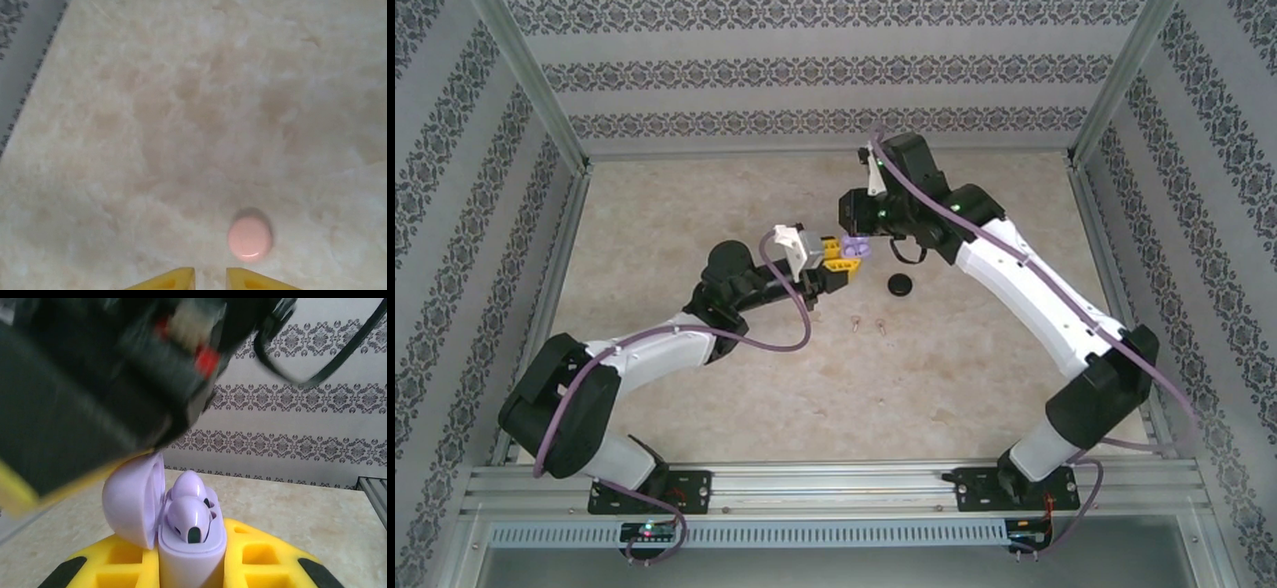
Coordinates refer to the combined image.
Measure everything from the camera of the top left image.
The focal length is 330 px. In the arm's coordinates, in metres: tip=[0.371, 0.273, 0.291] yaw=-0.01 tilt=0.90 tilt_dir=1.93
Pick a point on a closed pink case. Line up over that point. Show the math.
Closed pink case: pixel (249, 237)
Spot straight below the gripper: (322, 283)
Offset right in the picture ~ -0.067 m
Offset up in the picture ~ 0.048 m
Picture right, in the arm's axes = (cos(yaw), sin(yaw)) = (cos(-0.01), sin(-0.01)) = (1.000, -0.010)
Picture up, in the arm's axes = (-sin(yaw), cos(yaw)) = (0.010, 1.000)
Move = offset right * picture right + offset up * picture up = -0.067 * (1.000, -0.010) + 0.048 * (0.010, 1.000) = (-0.067, 0.049) m
Goal = tip + move = (0.371, 0.273) + (-0.067, 0.049) = (0.304, 0.322) m
Distance to move = sqrt((-0.067)**2 + 0.049**2) = 0.083 m
Already lined up (within 0.02 m)? 0.083 >= 0.02, so no
